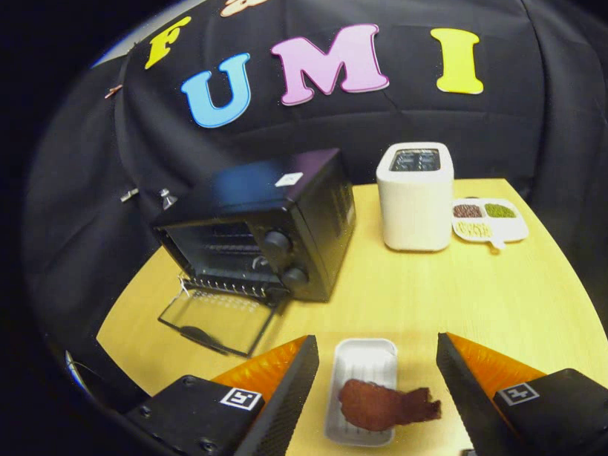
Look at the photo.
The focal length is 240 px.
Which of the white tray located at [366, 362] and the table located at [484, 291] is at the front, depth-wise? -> The white tray is nearer.
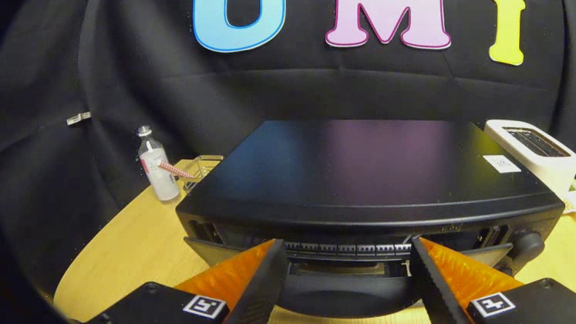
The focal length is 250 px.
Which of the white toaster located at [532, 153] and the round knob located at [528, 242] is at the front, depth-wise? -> The round knob is nearer.
